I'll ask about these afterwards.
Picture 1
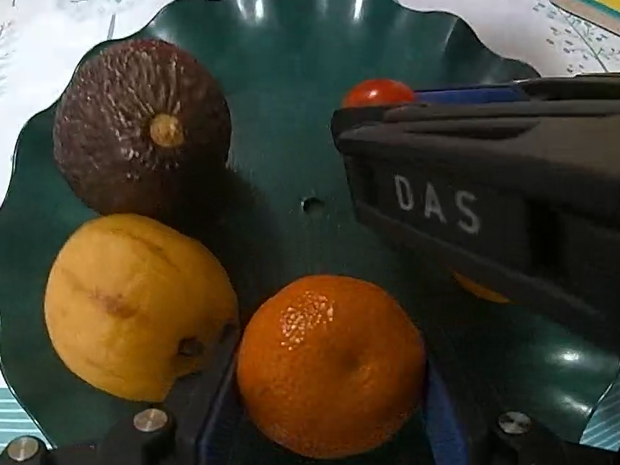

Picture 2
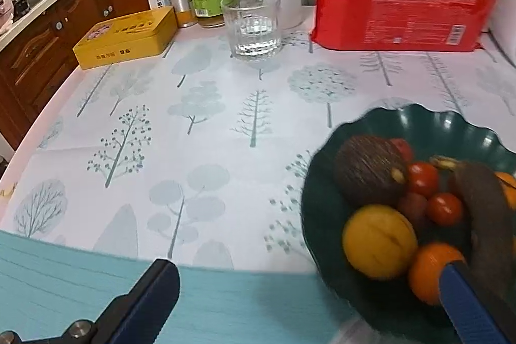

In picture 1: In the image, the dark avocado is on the left.
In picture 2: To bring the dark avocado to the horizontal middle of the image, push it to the left.
